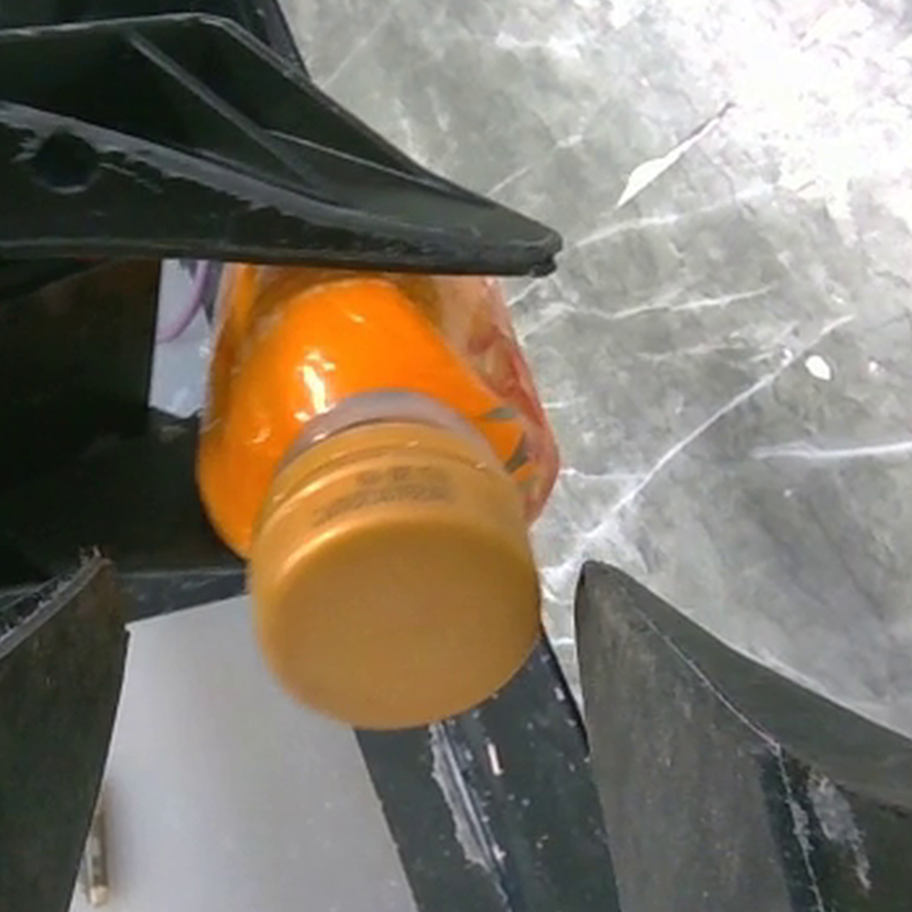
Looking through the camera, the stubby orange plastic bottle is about 13.9 cm away.
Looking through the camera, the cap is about 13.2 cm away.
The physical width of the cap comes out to 3.7 cm.
